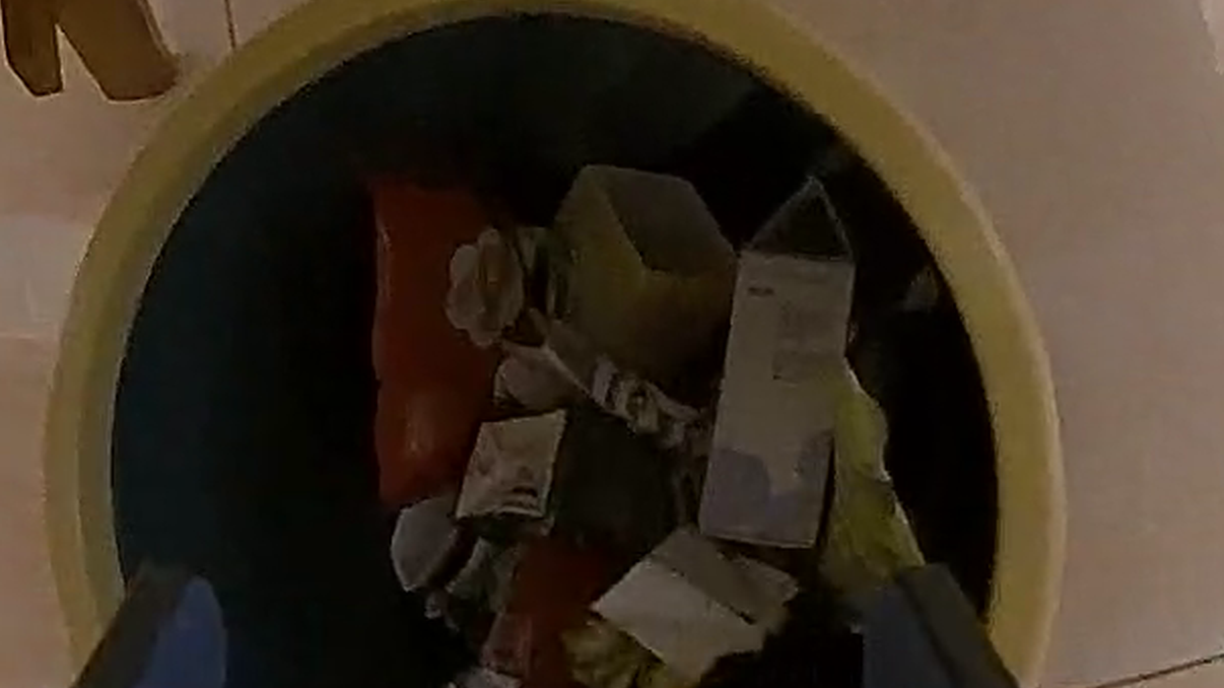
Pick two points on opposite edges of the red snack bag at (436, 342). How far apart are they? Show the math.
Real span ≈ 9.1 cm
Edge pixels: (434, 187), (438, 491)
Apparent span = √((438 - 434)² + (491 - 187)²) = 304 px
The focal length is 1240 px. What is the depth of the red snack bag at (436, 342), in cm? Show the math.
Distance from the camera = focal length × real span / apparent span = 1240 × 9.1 / 304 = 37.1 cm
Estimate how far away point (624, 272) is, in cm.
38.8
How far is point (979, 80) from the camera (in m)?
0.444
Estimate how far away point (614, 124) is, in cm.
38.3
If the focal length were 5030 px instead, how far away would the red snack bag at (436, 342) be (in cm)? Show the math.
Distance from the camera = focal length × real span / apparent span = 5030 × 9.1 / 304 = 150.6 cm
